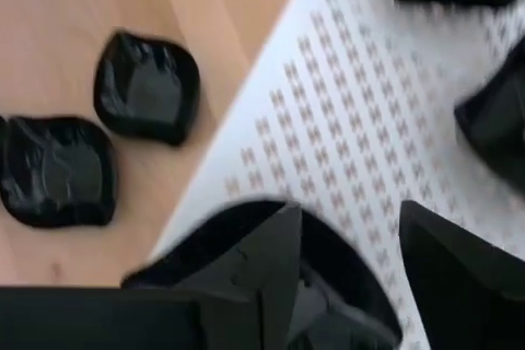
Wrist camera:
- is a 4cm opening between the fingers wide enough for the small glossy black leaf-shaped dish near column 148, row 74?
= no
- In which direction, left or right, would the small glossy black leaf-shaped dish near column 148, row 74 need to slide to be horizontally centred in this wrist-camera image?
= right
